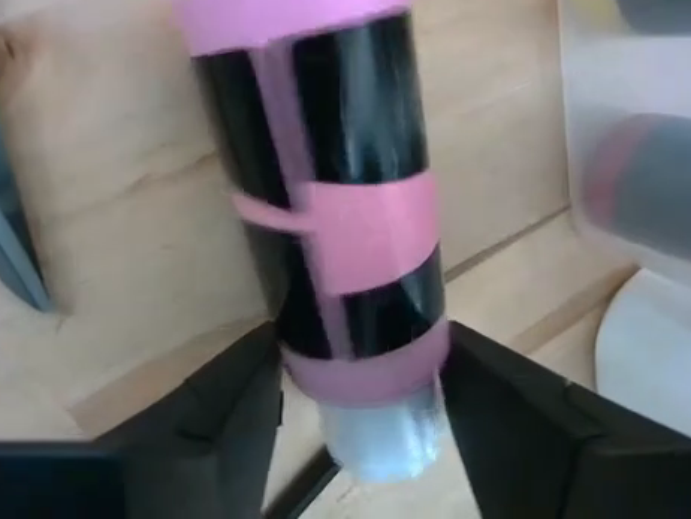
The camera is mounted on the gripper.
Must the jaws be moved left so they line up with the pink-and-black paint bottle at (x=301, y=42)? yes
